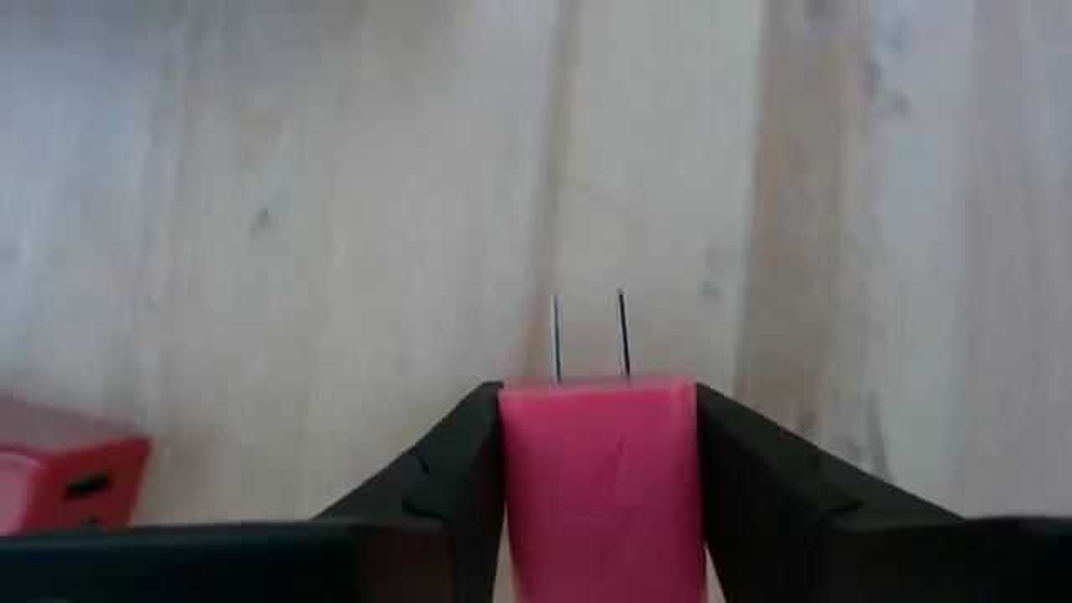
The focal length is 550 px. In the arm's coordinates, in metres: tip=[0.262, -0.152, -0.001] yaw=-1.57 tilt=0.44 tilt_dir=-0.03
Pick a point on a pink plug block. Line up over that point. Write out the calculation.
Pink plug block: at (598, 478)
Where the gripper would land: (590, 402)
Gap right in the image ≈ -0.001 m
Gap up in the image ≈ -0.010 m
Image right, in the arm's axes = (cos(yaw), sin(yaw)) = (cos(-1.57), sin(-1.57)) = (0.001, -1.000)
Image up, in the arm's axes = (-sin(yaw), cos(yaw)) = (1.000, 0.001)
Move = gap right * image right + gap up * image up = -0.001 * (0.001, -1.000) + (-0.010) * (1.000, 0.001) = (-0.010, 0.001) m
Target = tip + move = (0.262, -0.152) + (-0.010, 0.001) = (0.252, -0.151) m
Distance to move = sqrt((-0.010)^2 + 0.001^2) = 0.010 m
Lined up before moving (within 0.02 m)? 0.010 < 0.02, so yes
